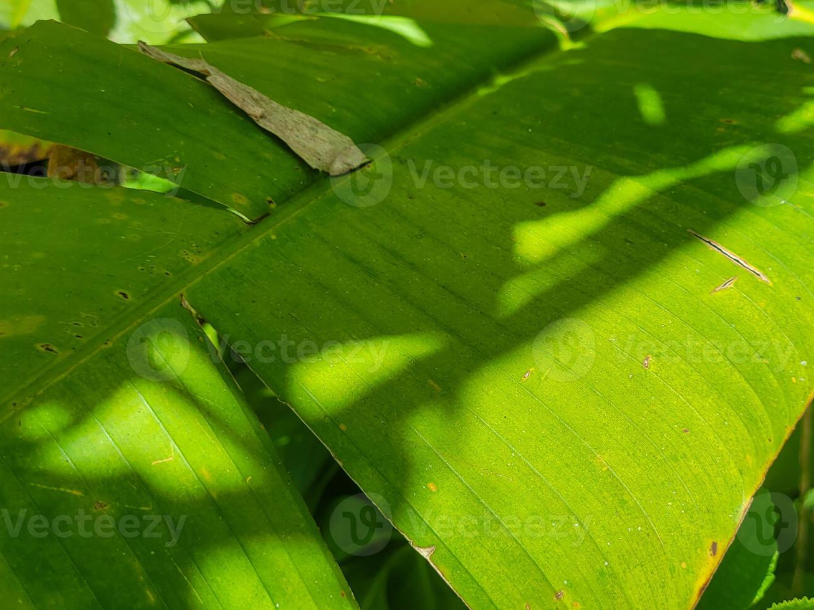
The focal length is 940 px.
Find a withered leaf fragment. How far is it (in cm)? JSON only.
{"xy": [277, 118], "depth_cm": 30.4}
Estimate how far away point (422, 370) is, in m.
0.239
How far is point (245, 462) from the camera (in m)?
0.224
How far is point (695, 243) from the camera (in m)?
0.276
